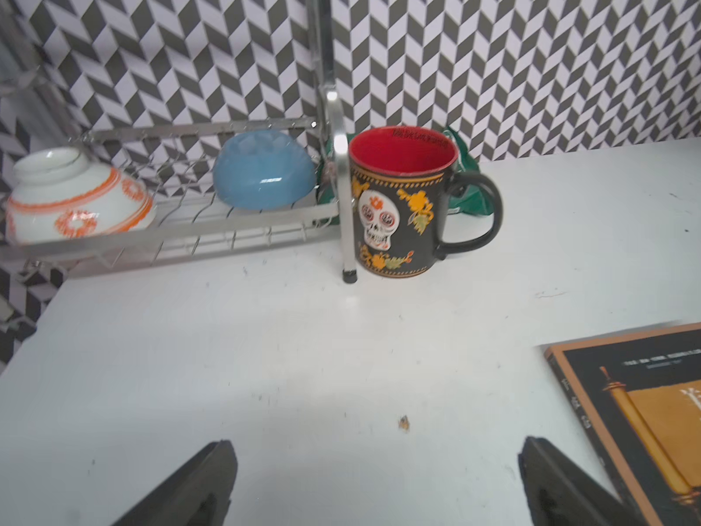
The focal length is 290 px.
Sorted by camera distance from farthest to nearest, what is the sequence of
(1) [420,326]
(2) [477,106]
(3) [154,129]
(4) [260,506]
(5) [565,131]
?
1. (5) [565,131]
2. (2) [477,106]
3. (3) [154,129]
4. (1) [420,326]
5. (4) [260,506]

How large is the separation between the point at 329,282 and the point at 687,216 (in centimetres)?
47.8

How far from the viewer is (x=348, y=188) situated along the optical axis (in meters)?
0.26

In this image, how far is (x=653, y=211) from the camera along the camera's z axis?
15.96 inches

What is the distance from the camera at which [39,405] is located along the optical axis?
253mm

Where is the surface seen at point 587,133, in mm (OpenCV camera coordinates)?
(425, -217, 542)

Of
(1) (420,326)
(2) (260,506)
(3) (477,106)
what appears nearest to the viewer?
(2) (260,506)

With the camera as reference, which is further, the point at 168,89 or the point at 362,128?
the point at 362,128

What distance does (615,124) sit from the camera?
0.54 metres

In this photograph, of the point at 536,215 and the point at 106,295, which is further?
the point at 536,215

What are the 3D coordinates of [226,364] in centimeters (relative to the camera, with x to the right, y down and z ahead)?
(-11.6, 8.9, 27.1)

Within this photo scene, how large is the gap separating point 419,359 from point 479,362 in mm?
52

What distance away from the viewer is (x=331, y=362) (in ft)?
0.87

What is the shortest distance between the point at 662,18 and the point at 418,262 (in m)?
0.53

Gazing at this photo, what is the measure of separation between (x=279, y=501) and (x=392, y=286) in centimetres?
20.5

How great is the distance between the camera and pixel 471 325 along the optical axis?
0.29 meters

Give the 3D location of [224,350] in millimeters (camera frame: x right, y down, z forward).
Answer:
(-122, 80, 281)

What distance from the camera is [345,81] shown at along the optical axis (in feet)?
1.32

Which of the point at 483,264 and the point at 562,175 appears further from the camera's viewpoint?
the point at 562,175

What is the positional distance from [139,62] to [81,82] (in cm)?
7.0

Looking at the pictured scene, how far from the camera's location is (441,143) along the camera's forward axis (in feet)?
0.99

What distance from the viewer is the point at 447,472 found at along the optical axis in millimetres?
204

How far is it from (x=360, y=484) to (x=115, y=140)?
0.47m
